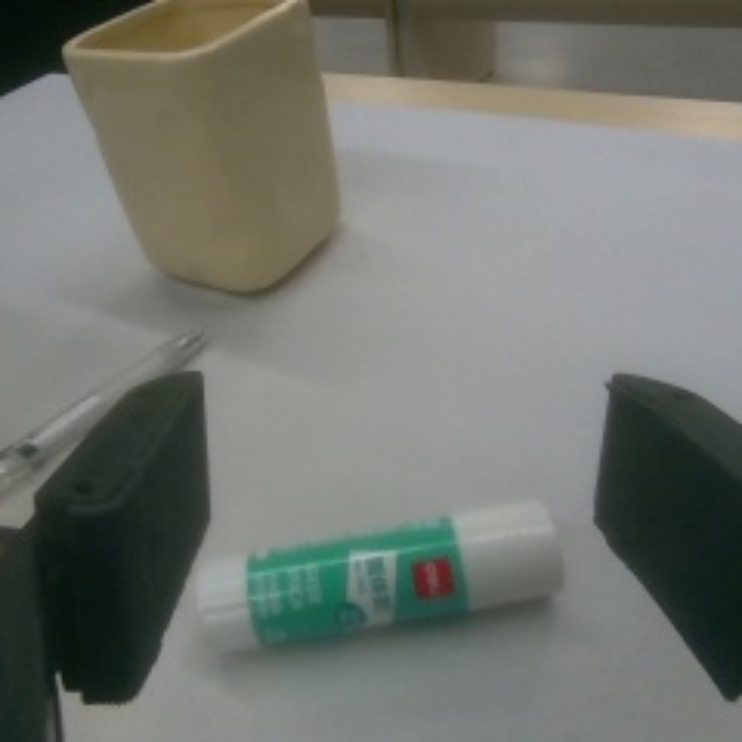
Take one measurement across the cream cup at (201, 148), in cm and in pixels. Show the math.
True size ≈ 10.0 cm
Edge pixels: (115, 183), (324, 99)
Size in pixels = sqrt((324 - 115)^2 + (183 - 99)^2) = 225 px
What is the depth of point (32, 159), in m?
0.487
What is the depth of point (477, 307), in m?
0.286
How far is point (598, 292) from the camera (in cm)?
28.2
